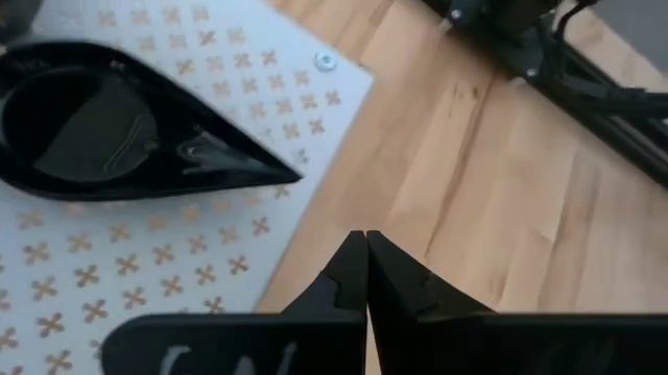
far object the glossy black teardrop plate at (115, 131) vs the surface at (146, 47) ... The surface at (146, 47).
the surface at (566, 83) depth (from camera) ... 38.1 cm.
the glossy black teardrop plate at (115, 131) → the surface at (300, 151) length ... 6.4 cm.
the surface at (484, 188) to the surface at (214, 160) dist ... 30.1 cm.
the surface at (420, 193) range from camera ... 31.5 cm.
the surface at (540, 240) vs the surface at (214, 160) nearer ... The surface at (214, 160).
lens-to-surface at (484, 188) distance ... 34.1 cm.
